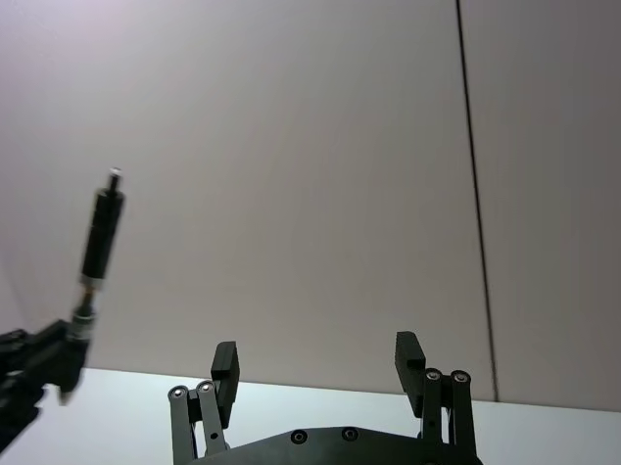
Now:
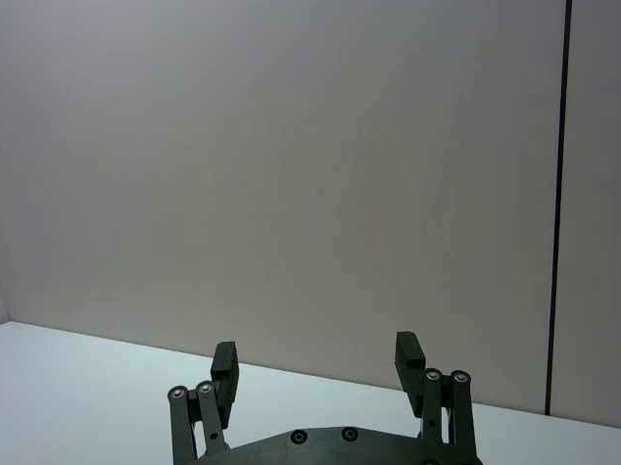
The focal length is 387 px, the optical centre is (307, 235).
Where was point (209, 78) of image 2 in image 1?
[193, 154]
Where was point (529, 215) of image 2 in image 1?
[457, 250]
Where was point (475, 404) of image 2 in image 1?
hidden
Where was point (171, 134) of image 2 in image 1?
[167, 200]
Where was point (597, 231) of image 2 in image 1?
[507, 259]
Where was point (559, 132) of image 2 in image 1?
[470, 186]
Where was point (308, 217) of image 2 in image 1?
[287, 261]
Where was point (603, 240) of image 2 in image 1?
[513, 265]
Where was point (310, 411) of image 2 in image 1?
[307, 419]
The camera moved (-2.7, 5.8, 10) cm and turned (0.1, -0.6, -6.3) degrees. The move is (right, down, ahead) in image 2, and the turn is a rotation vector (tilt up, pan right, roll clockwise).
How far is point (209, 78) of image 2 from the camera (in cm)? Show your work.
Same point in image 1: (193, 154)
Lens distortion: small
Corrected for the turn = (193, 154) rotated by (-0.1, 0.6, 6.3) degrees = (207, 143)
Disparity in y = 143 - 78 = 65 px
Pixels from centre = 143 - 235 = -92 px
Depth = (focal length · move down - pixels from centre · move ahead) / disparity = (387 · 5.8 - (-92) · 10) / 65 = (2244.6 - (-920)) / 65 = 3164.6 / 65 = 48.7 cm
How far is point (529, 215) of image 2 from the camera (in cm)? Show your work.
Same point in image 1: (457, 250)
Lens distortion: small
Corrected for the turn = (457, 250) rotated by (-0.1, 0.6, 6.3) degrees = (459, 267)
Disparity in x = 459 - 529 = -70 px
Pixels from centre = 459 - 307 = 152 px
Depth = (focal length · move right - pixels from centre · move ahead) / disparity = (387 · (-2.7) - 152 · 10) / (-70) = (-1044.9 - 1520) / (-70) = -2564.9 / (-70) = 36.6 cm
